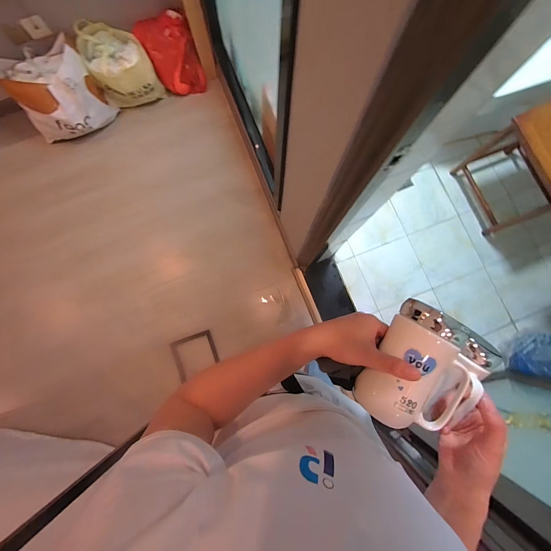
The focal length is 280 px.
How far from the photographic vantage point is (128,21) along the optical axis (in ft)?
4.564

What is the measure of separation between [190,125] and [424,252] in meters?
1.555

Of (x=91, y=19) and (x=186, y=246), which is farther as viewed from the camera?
(x=186, y=246)

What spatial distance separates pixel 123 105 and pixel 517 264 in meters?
2.277

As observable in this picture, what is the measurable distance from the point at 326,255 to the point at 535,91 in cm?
112.1

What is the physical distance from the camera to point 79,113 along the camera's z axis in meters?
1.355

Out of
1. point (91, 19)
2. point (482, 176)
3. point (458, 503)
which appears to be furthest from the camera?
point (482, 176)

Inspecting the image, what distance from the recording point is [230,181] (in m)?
1.877

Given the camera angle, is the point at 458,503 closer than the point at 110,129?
Yes

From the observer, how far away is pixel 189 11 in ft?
4.056

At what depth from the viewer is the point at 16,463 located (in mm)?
1251

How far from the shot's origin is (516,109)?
1287mm

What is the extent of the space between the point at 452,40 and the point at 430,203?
152.9 centimetres

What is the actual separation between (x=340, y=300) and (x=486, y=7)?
4.297ft

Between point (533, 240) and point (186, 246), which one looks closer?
point (533, 240)

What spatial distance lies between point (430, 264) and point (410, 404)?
1.476 meters

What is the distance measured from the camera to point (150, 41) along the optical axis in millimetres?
1307

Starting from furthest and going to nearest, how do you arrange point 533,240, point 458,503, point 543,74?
point 533,240 → point 543,74 → point 458,503

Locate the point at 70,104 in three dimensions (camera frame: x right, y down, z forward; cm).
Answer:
(-94.2, -78.5, 129.9)

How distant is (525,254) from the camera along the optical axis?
4.958ft

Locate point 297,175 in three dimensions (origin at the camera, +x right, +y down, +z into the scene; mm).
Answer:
(94, -428, 1212)

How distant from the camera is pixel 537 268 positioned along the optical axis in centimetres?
151.1

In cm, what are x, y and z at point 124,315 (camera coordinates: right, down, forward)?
(-105.3, 28.1, 197.3)
